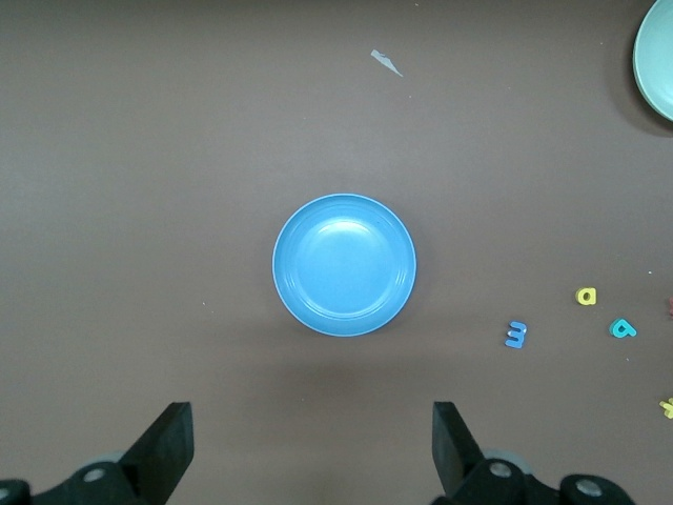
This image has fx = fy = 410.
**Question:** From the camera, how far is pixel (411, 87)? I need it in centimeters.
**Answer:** Its depth is about 56.5 centimeters.

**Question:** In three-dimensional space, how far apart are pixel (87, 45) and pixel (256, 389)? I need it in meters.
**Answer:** They're about 0.549 meters apart.

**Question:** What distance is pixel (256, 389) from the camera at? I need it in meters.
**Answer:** 0.600 meters or so.

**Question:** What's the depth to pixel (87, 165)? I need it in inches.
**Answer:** Roughly 23.0 inches from the viewpoint.

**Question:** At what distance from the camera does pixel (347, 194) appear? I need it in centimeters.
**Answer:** Maybe 55.2 centimeters.

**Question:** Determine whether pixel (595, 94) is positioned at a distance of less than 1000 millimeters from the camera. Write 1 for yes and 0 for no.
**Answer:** 1

